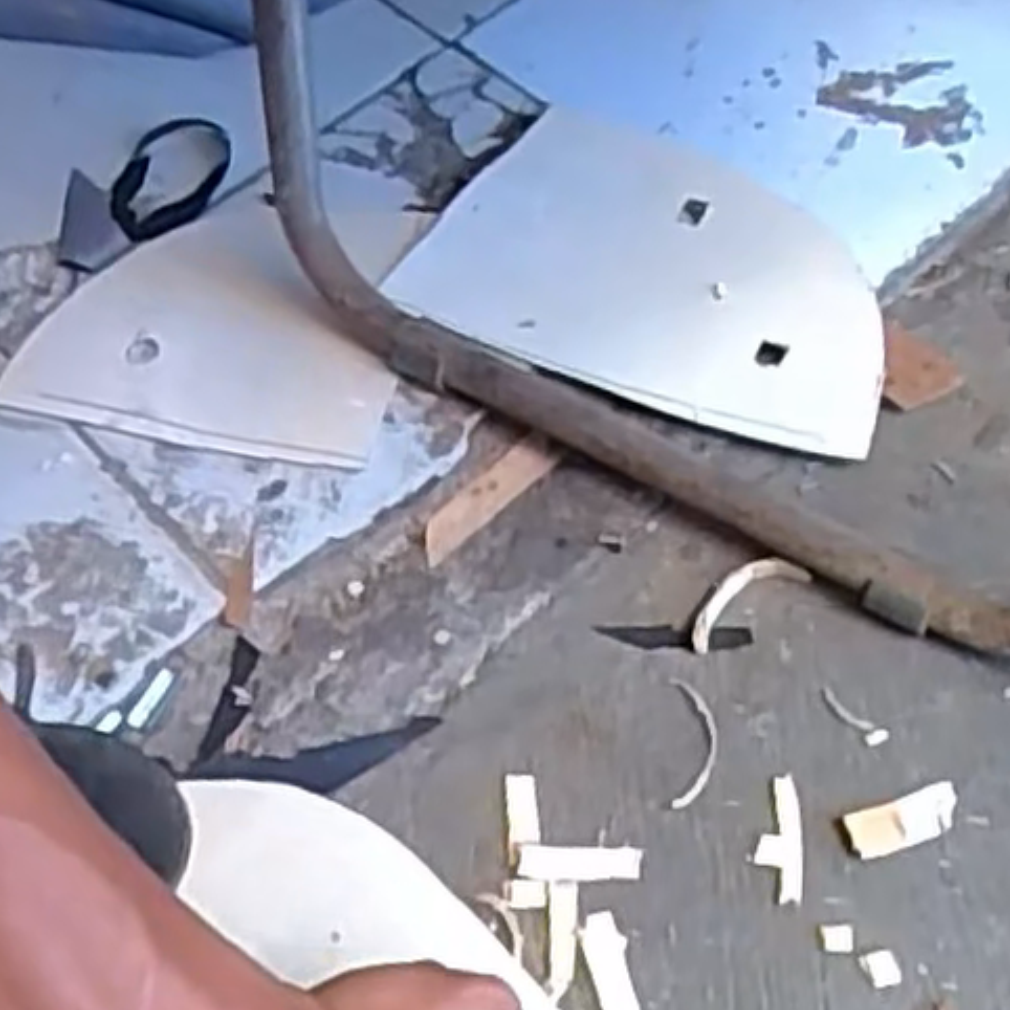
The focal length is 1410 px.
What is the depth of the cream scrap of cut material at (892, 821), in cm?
54.7
